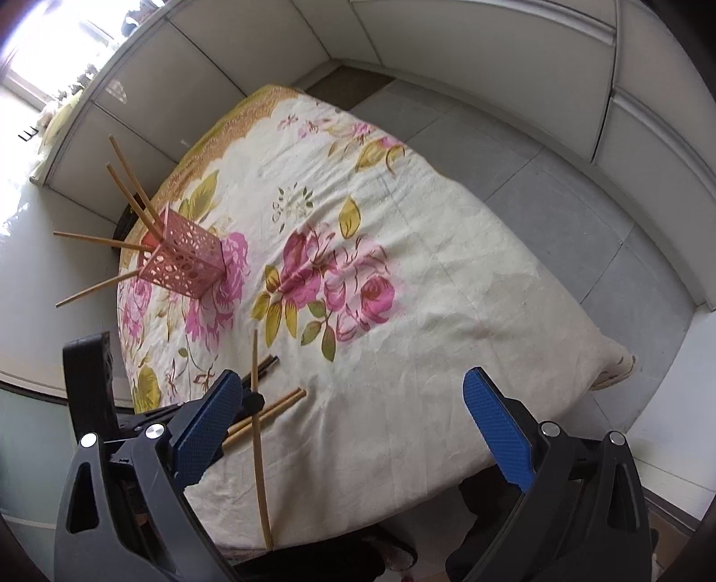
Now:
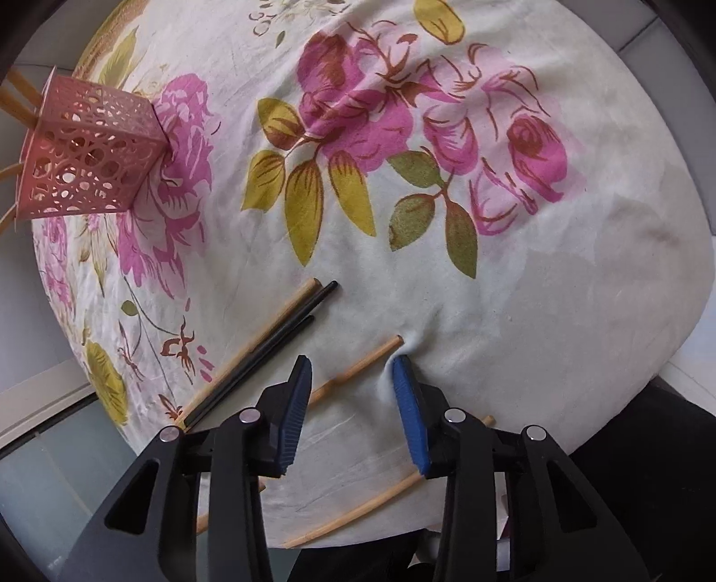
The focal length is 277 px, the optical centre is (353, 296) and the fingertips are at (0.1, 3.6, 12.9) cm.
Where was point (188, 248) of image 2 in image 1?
[224, 329]
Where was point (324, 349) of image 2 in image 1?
[267, 388]
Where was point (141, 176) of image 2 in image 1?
[208, 284]
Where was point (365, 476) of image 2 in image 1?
[274, 474]
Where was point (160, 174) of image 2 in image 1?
[219, 287]
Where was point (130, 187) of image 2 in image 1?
[201, 287]
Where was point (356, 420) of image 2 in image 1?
[275, 431]
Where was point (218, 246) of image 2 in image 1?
[237, 332]
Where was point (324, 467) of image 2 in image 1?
[255, 463]
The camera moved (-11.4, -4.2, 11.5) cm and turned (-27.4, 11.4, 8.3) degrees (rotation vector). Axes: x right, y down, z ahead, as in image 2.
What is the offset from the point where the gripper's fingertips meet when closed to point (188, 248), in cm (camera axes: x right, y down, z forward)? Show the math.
In image 1: (224, 329)
Lens distortion: large, but it mostly cancels out here
Without the rotation = (224, 329) rotated by (27.4, -11.4, -8.3) degrees = (137, 214)
Parallax in x = 137 − 188 = -51 px
Pixels from centre = 137 − 353 = -216 px
Depth = (focal length × move right − pixels from centre × move ahead) / parallax = (277 × (-11.4) − (-216) × 11.5) / (-51) = (-3157.8 − (-2484)) / (-51) = -673.8 / (-51) = 13.2 cm
Right of the camera ≈ -9.1 cm
Down from the camera ≈ -2.6 cm
From the fingertips = (right, down, depth) − fingertips = (-9.1, -2.6, 13.2) − (0.1, 3.6, 12.9) = (-9.2, -6.2, 0.3) cm
If I closed now, would that point be between the fingertips? no
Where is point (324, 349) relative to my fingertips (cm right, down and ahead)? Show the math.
In image 1: (267, 388)
Lens distortion: small
Without the rotation = (267, 388) rotated by (27.4, -11.4, -8.3) degrees = (213, 270)
Parallax in x = 213 − 324 = -111 px
Pixels from centre = 213 − 353 = -140 px
Depth = (focal length × move right − pixels from centre × move ahead) / parallax = (277 × (-11.4) − (-140) × 11.5) / (-111) = (-3157.8 − (-1610)) / (-111) = -1547.8 / (-111) = 13.9 cm
Right of the camera = (x − centre x) × depth / focal length = (324 − 353) × 13.9 / 277 = -1.5 cm
Down from the camera = (y − centre y) × depth / focal length = (349 − 296) × 13.9 / 277 = 2.7 cm
From the fingertips = (right, down, depth) − fingertips = (-1.5, 2.7, 13.9) − (0.1, 3.6, 12.9) = (-1.6, -0.9, 1.0) cm
If I closed now, would that point be between the fingertips? maybe
